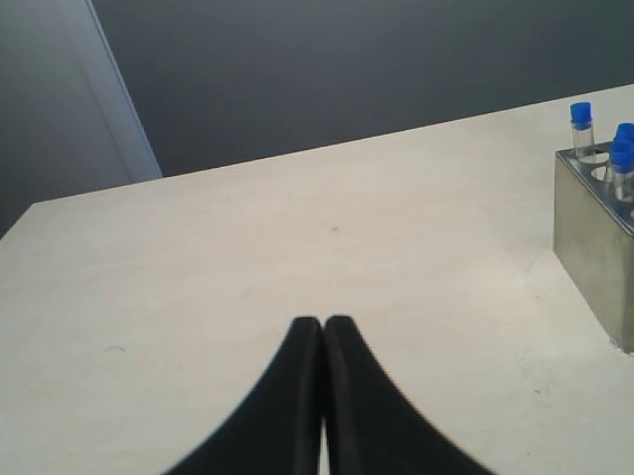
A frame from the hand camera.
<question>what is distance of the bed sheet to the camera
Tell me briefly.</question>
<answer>The camera can't see the bed sheet from here.</answer>
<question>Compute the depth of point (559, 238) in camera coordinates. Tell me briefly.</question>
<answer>Close to 16.7 inches.</answer>
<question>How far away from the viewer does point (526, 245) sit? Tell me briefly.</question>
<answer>18.1 inches or so.</answer>
